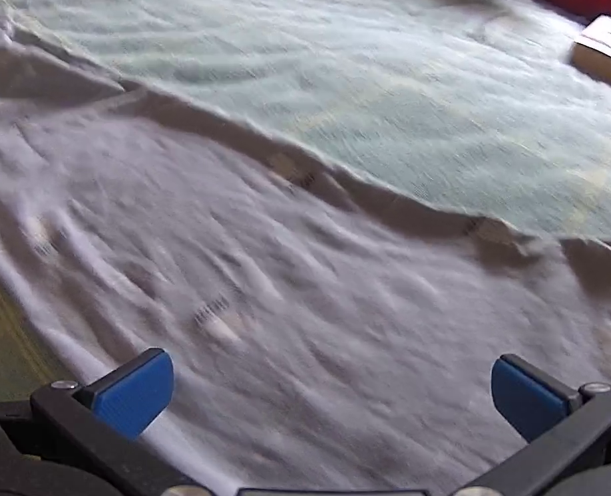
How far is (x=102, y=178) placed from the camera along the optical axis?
0.24 m

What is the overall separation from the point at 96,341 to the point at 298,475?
9.2 cm

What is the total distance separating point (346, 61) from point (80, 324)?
280 millimetres

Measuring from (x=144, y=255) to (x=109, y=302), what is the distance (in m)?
0.03

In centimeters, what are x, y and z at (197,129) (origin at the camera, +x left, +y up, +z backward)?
(6.1, 6.6, -26.8)

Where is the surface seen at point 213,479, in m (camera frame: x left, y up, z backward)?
(0.031, -0.076, -0.148)

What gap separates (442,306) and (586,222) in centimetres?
12.5

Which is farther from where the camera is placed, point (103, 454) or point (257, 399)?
point (257, 399)

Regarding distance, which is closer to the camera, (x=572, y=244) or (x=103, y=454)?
(x=103, y=454)

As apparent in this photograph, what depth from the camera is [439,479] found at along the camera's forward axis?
152mm

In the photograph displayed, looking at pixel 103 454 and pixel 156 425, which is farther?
pixel 156 425

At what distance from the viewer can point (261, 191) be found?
241 millimetres

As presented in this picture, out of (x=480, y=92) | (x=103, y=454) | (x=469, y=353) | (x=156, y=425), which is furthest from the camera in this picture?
(x=480, y=92)

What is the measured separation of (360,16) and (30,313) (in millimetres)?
420

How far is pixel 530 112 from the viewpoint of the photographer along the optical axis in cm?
34.3

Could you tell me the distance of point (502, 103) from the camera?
0.35 meters

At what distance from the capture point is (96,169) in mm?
241

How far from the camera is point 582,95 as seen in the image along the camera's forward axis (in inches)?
15.51

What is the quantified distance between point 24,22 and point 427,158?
0.40 metres

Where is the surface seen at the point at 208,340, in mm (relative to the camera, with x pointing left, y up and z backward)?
(37, -35, -184)

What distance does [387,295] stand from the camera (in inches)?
8.00

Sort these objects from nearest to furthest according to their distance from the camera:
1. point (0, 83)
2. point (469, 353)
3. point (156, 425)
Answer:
point (156, 425) → point (469, 353) → point (0, 83)

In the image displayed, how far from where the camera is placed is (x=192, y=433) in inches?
6.25
